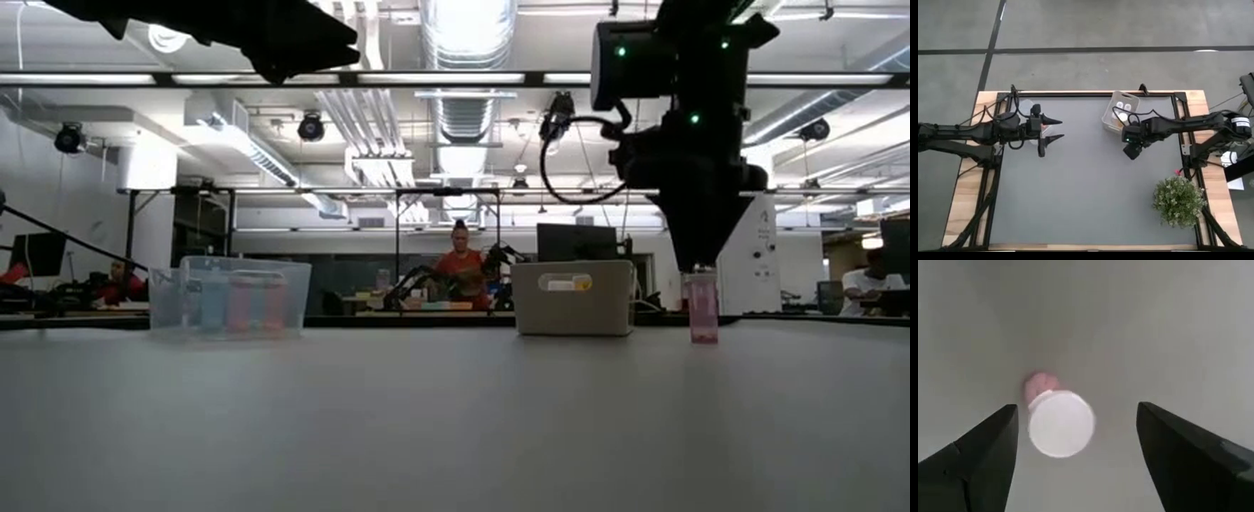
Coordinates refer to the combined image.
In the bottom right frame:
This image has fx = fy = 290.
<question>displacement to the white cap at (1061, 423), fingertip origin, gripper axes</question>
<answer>0.8 cm to the left, then 0.6 cm down, then 0.7 cm forward.</answer>
